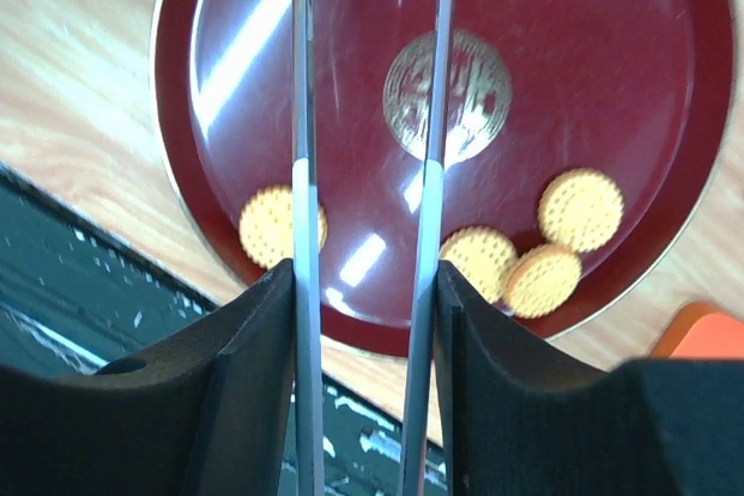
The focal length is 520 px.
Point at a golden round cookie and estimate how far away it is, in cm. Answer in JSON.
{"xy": [581, 199], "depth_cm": 29.3}
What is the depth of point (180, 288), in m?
0.31
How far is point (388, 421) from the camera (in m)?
0.34
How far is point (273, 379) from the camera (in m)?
0.12
